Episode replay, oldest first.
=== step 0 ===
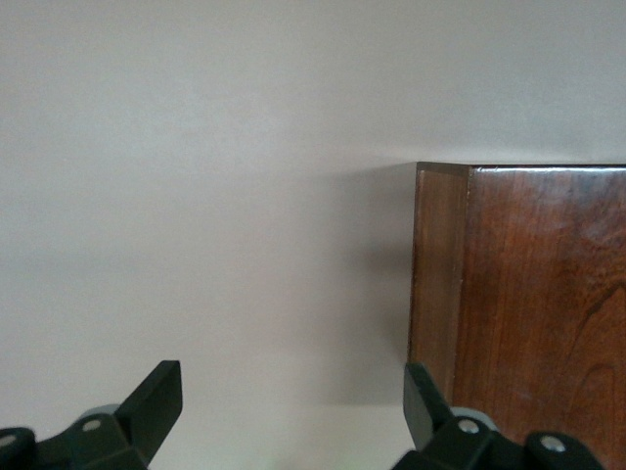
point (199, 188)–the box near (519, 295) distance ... 45 cm
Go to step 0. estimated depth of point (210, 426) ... 66 cm
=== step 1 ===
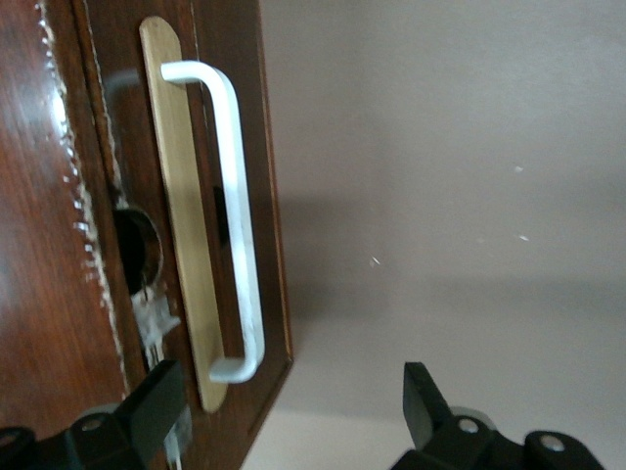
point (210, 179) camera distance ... 21 cm
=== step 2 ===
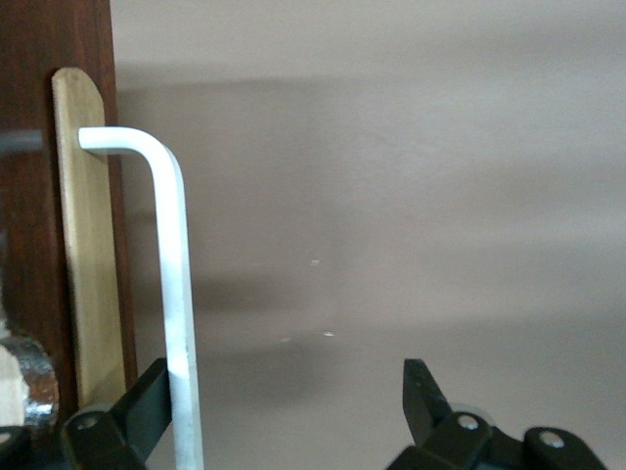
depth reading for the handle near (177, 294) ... 13 cm
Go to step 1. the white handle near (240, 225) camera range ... 18 cm
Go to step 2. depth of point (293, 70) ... 27 cm
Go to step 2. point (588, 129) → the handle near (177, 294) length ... 30 cm
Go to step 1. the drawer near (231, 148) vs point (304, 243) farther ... point (304, 243)
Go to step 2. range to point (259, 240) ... 28 cm
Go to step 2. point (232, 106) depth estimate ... 27 cm
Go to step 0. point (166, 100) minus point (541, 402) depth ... 14 cm
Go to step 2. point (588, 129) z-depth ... 28 cm
